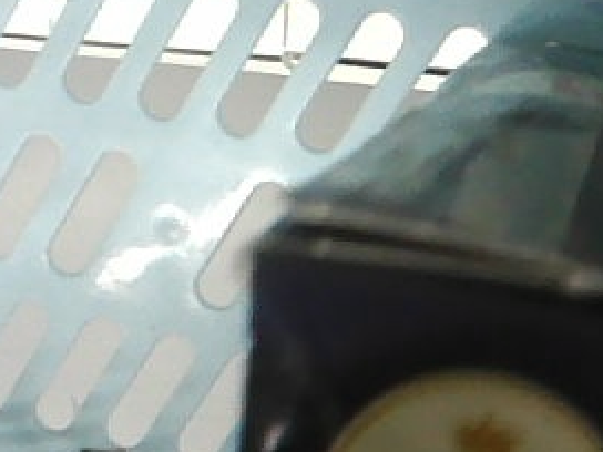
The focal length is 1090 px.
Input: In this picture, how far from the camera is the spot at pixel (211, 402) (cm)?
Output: 26.1
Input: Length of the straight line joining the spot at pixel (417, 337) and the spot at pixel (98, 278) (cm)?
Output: 19.4
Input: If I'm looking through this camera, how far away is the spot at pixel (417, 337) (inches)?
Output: 3.0
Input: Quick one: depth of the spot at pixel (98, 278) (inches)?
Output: 10.3
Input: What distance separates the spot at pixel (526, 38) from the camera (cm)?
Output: 21.1
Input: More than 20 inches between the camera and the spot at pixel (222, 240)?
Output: No
